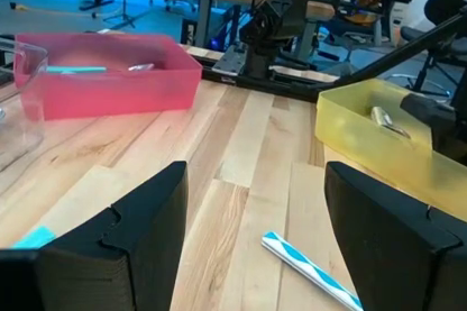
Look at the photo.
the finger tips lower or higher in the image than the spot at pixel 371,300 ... higher
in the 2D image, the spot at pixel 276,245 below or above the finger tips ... below
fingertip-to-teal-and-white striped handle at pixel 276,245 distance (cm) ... 24.2
